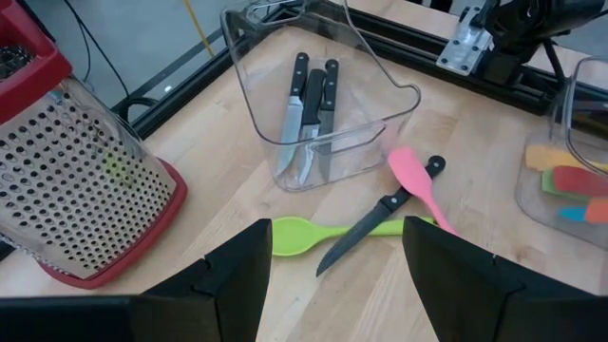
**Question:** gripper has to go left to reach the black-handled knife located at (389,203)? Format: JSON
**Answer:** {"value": false}

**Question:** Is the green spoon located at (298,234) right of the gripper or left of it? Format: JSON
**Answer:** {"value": "left"}

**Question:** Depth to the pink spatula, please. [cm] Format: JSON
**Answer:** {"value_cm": 35.1}

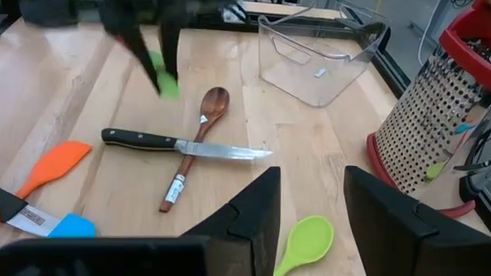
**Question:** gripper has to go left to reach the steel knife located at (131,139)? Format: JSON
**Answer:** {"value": true}

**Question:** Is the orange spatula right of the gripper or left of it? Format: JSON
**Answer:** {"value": "left"}

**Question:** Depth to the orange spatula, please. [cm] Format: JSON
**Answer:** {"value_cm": 34.9}

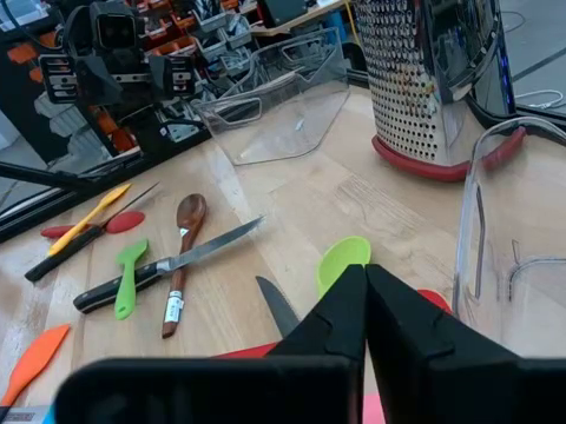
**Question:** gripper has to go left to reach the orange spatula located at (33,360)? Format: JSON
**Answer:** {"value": true}

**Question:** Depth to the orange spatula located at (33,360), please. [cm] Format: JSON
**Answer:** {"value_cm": 36.1}

